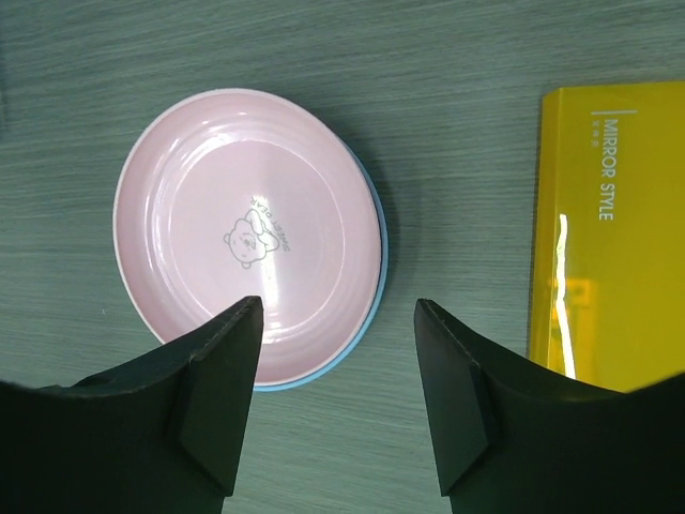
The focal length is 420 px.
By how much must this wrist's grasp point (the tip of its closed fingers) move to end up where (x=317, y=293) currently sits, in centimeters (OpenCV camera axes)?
(-1.6, 0.8, 13.8)

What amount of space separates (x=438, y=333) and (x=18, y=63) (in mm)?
465

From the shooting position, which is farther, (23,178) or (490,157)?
(23,178)

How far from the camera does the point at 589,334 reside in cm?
23.0

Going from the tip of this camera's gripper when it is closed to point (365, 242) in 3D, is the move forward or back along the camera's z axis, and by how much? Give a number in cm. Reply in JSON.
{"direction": "forward", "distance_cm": 11.2}

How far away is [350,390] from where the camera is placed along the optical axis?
299 millimetres

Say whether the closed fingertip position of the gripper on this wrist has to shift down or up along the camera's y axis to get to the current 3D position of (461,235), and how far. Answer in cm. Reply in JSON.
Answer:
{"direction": "up", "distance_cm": 3.2}

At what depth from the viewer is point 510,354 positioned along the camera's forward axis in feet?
0.310

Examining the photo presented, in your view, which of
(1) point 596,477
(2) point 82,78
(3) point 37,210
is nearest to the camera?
(1) point 596,477

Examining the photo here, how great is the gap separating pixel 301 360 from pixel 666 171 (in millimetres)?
236

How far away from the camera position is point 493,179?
255mm

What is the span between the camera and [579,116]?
8.63 inches

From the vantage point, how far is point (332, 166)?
0.262 m

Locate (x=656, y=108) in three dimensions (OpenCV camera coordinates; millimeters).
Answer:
(159, -75, 211)

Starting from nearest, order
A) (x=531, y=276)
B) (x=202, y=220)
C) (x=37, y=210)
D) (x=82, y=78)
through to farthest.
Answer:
(x=531, y=276) < (x=202, y=220) < (x=82, y=78) < (x=37, y=210)

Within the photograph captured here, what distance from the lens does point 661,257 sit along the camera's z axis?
21.5 centimetres

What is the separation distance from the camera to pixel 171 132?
0.922 feet

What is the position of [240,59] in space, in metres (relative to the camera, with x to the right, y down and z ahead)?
(-0.076, -0.145, 0.306)

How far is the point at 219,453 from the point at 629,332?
22.1 centimetres

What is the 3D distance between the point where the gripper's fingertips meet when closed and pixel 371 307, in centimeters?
10.9

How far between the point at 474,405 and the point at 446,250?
0.634 feet

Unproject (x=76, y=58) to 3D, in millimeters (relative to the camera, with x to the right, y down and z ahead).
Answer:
(-232, -171, 359)

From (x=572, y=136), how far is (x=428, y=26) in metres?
0.112

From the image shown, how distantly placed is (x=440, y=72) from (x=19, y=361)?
472 mm

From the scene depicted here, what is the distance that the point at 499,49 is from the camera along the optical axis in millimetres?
248

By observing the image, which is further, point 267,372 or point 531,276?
point 267,372

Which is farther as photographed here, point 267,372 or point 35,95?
point 35,95
